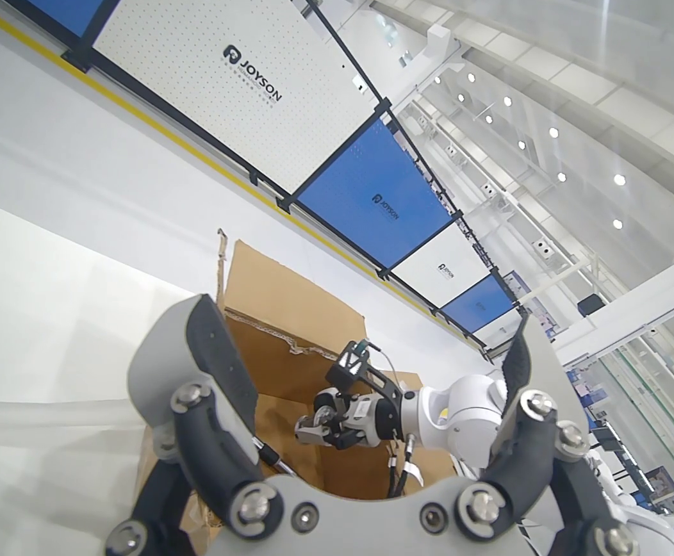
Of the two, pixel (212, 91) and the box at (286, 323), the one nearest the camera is the box at (286, 323).
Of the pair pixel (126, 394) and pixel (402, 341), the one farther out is pixel (402, 341).
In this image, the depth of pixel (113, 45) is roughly 1.76 meters.
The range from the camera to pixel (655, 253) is 6.05 meters.
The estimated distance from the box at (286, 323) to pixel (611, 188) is 9.49 meters.
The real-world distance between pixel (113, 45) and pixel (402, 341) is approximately 2.91 meters.
